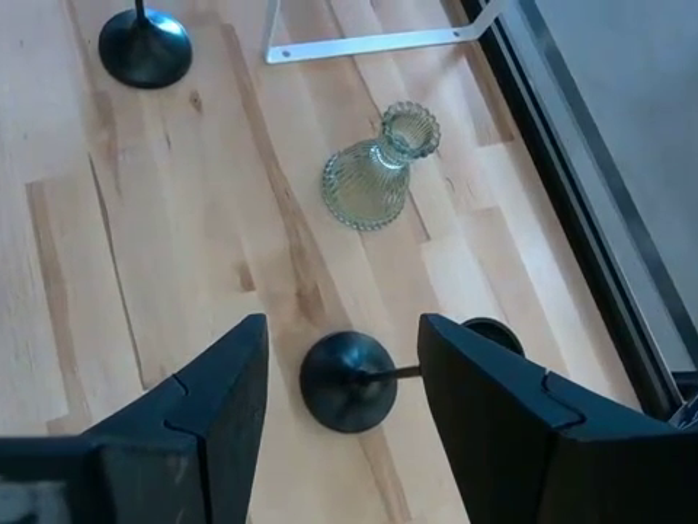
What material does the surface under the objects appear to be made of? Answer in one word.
Wood
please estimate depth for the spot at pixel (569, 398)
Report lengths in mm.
70 mm
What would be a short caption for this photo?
Gripper above black stands and ribbed glass
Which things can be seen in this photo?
A ribbed greenish glass vessel, black objects with round bases, a white metal bracket and a dark two-fingered gripper are in view.
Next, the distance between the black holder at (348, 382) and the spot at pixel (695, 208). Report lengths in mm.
1870 mm
